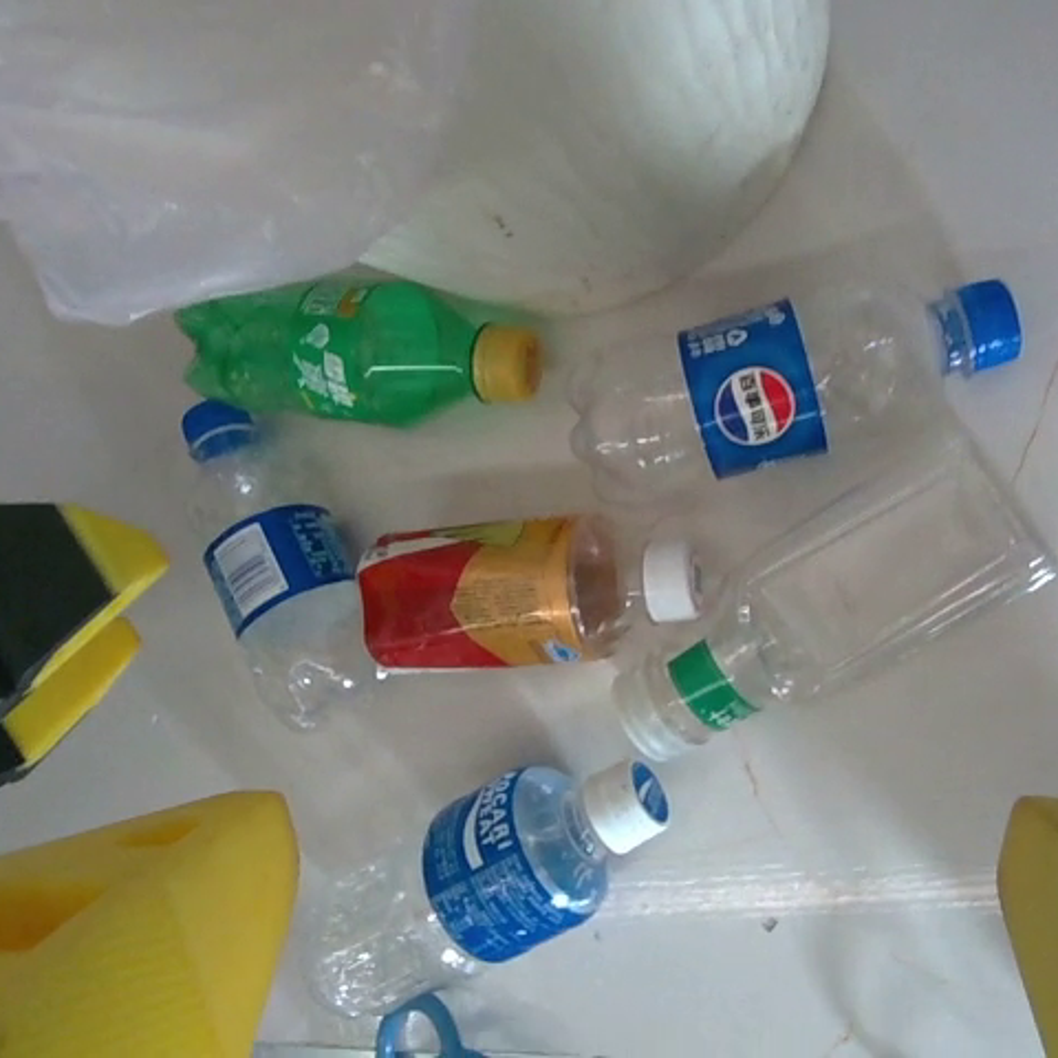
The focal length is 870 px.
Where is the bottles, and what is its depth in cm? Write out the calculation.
Pixel: (466, 591)
Edges: (363, 606), (697, 578)
Span in the image = √((697 − 363)² + (606 − 578)²) = 335 px
True span ≈ 13.0 cm
Distance = focal length × true span ÷ span in the image = 870 × 13.0 ÷ 335 = 33.8 cm
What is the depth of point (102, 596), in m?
0.276
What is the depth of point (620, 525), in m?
0.362
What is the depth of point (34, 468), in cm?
47.4
